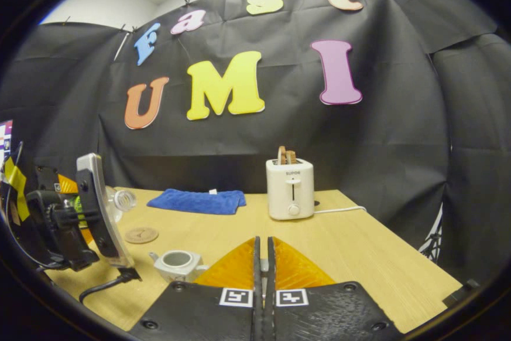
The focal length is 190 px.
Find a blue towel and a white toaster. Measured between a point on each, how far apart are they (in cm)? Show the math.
Blue towel: pixel (219, 203), depth: about 64.4 cm
White toaster: pixel (290, 178), depth: about 48.6 cm
Gap across the image: about 24.1 cm
Depth gap = 64.4 - 48.6 = 15.8 cm
Total distance = sqrt(gap across the image^2 + depth gap^2) = sqrt(24.1^2 + 15.8^2) = 28.8 cm
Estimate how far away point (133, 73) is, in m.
0.897
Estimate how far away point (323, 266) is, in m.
0.273
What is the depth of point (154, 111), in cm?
84.5
